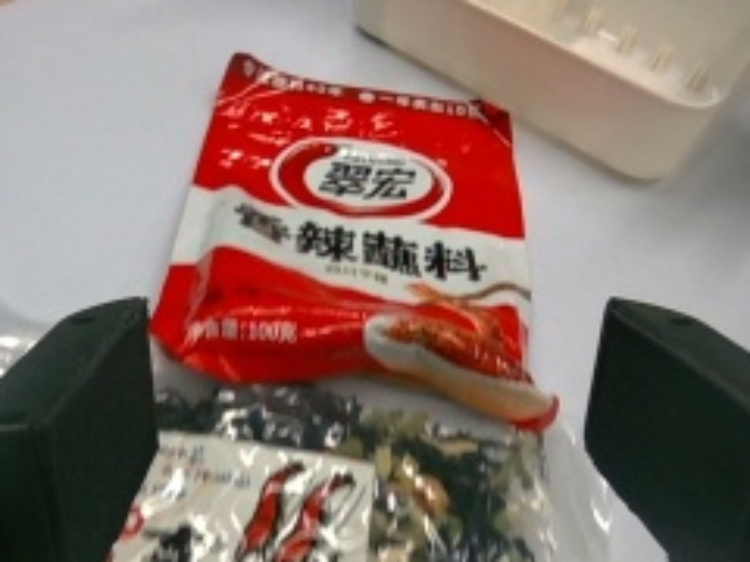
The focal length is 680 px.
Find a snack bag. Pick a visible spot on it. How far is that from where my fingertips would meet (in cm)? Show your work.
Where the fingertips would meet: at (361, 345), depth ≈ 10.8 cm
Snack bag: at (351, 263), depth ≈ 28.3 cm
Ahead = object depth - fingertip depth = 28.3 - 10.8 = 17.5 cm
Right of the fingertips ≈ 0.4 cm
Down from the fingertips ≈ -4.2 cm
Total distance = sqrt(ahead^2 + right^2 + down^2) = sqrt(17.5^2 + 0.4^2 + (-4.2)^2) = 18.0 cm
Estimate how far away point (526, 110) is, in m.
0.37
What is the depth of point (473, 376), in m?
0.23
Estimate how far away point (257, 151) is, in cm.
33.1
